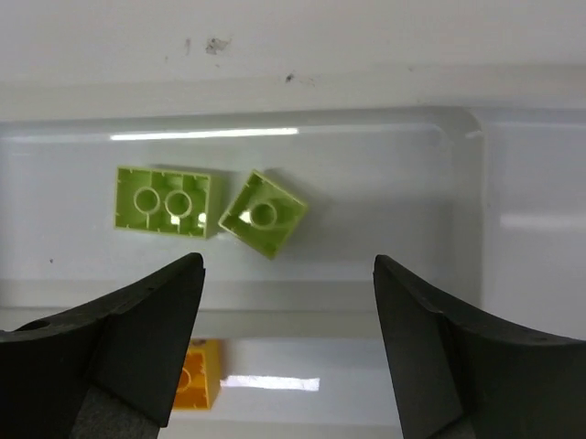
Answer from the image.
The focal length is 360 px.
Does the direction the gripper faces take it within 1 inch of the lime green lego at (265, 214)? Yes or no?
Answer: Yes.
